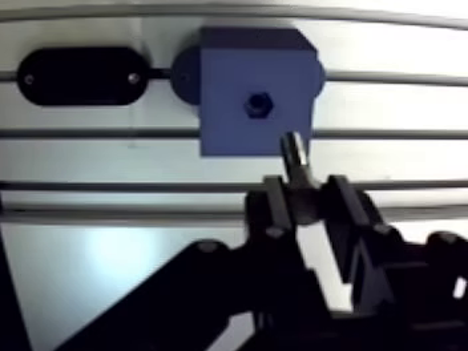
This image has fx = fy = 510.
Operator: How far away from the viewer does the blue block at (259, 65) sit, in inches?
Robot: 12.5 inches or so.
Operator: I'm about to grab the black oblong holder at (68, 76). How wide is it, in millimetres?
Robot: Best guess: 45 millimetres.
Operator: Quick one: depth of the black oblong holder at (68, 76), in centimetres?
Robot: Around 37.4 centimetres.
